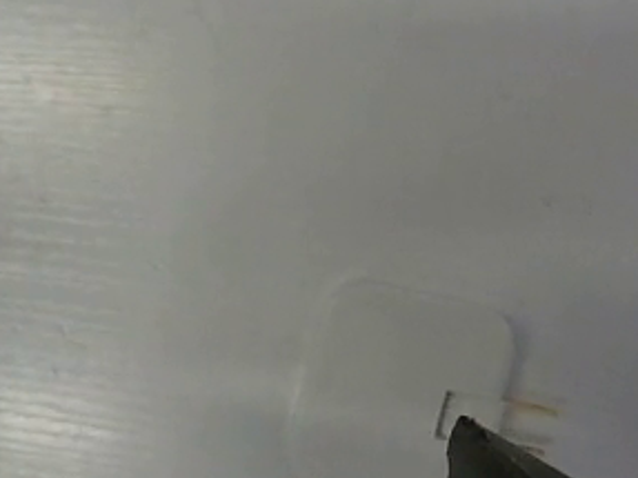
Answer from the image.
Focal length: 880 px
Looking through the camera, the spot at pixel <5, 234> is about 258 mm away.
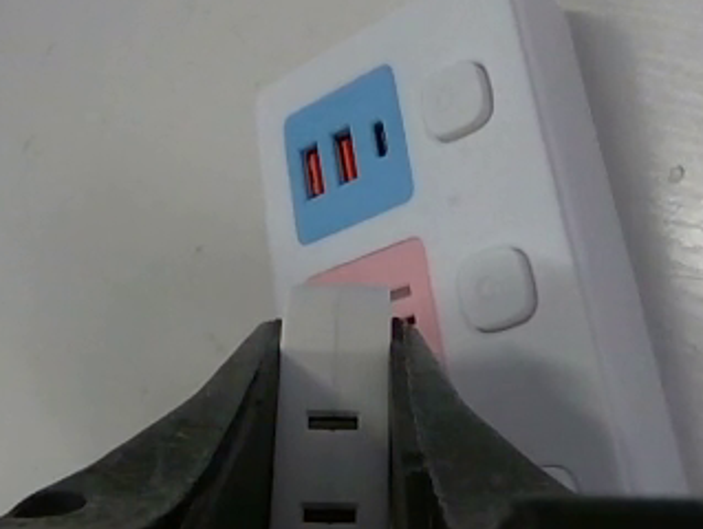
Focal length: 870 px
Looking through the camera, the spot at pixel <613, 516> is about 33 mm away.
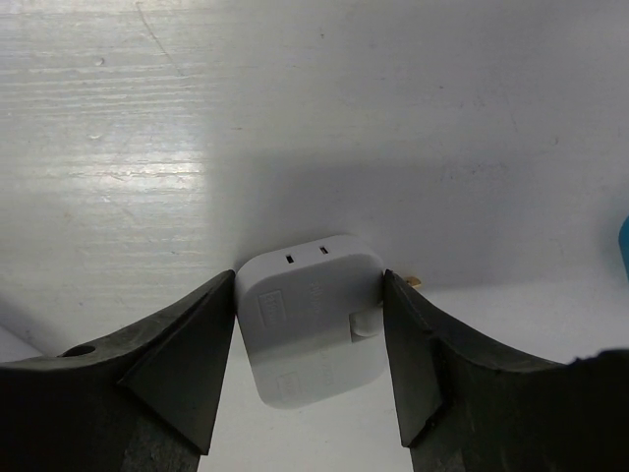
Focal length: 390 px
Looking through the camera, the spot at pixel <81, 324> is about 161 mm away.
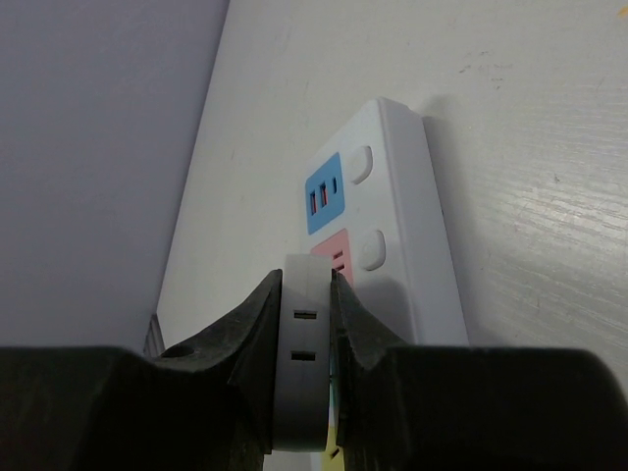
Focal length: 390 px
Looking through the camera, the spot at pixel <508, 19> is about 147 mm away.
